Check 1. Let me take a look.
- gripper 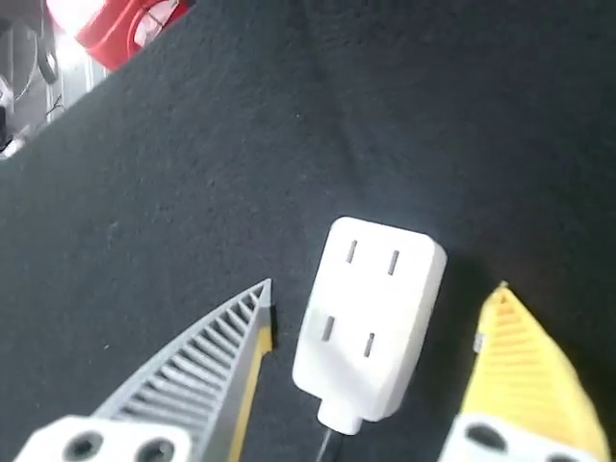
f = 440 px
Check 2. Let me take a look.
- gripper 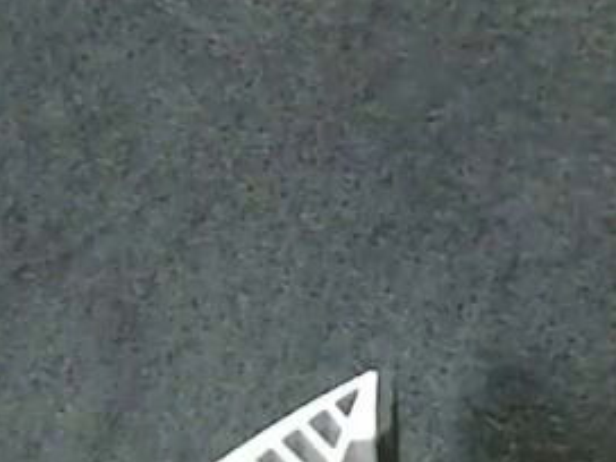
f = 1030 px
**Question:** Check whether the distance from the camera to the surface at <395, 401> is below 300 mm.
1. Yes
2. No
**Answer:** 1. Yes

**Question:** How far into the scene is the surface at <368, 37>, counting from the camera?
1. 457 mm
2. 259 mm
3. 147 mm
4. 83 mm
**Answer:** 3. 147 mm

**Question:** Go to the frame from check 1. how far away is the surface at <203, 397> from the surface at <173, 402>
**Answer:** 6 mm

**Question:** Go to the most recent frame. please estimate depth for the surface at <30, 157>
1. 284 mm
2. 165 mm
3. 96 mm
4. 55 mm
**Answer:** 2. 165 mm

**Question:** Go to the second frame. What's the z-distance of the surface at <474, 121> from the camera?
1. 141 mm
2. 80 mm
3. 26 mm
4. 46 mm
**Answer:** 1. 141 mm

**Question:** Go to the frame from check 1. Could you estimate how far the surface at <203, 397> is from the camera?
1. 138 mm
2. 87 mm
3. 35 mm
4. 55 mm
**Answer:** 2. 87 mm

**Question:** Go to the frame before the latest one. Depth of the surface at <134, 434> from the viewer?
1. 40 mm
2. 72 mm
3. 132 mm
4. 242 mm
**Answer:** 2. 72 mm

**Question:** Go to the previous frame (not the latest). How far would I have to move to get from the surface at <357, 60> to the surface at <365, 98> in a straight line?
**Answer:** 15 mm

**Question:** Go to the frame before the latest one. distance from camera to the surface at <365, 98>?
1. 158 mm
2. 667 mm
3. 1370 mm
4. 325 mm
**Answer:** 1. 158 mm

